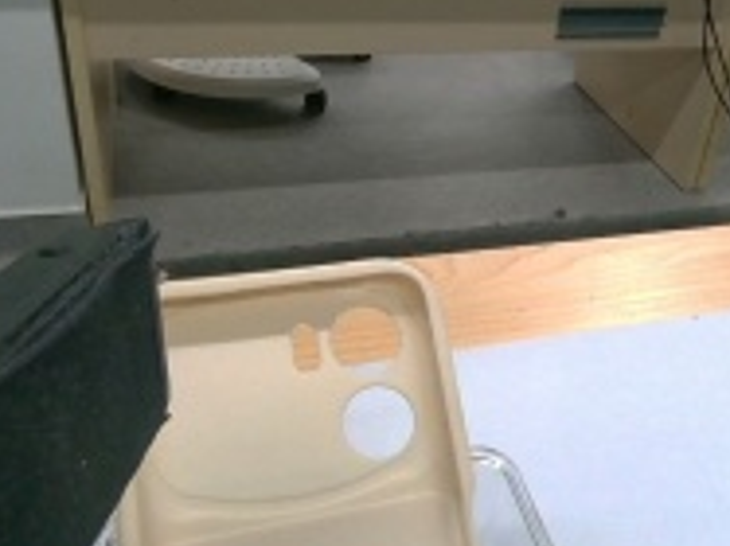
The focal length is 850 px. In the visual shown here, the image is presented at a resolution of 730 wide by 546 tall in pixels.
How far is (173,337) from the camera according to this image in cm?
21.5

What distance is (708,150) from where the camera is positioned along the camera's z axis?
1674mm

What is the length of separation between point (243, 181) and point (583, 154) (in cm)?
74.0

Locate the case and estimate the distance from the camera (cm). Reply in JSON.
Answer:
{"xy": [310, 508], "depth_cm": 21.1}

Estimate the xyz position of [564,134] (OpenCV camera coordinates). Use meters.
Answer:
(0.464, -0.321, 1.914)

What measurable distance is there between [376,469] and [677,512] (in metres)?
0.144

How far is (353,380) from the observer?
8.67 inches

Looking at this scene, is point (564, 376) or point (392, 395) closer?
point (392, 395)

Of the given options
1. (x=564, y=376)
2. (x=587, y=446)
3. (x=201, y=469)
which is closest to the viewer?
(x=201, y=469)

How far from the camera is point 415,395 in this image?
0.719 ft

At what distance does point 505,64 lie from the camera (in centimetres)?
223.8

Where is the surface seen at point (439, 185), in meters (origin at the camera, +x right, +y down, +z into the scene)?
(0.154, -0.179, 1.708)

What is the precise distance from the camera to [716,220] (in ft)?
5.414

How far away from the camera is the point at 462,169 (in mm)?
1760

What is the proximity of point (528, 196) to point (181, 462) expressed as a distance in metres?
1.534

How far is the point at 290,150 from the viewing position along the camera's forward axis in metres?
1.800

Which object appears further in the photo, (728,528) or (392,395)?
(728,528)
